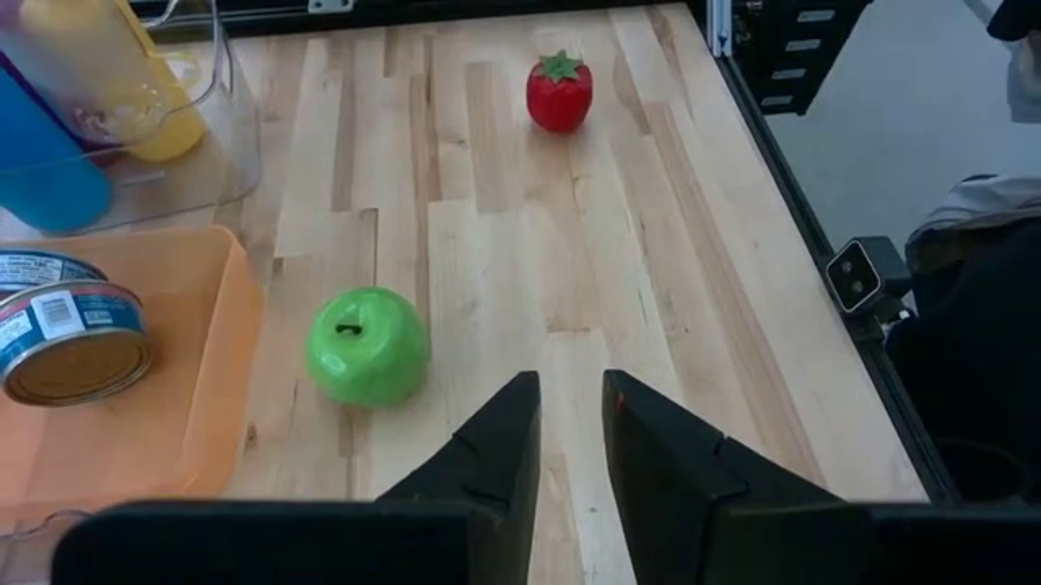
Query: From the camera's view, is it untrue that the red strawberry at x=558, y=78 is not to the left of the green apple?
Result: no
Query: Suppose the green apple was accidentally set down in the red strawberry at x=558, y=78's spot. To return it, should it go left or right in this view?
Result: left
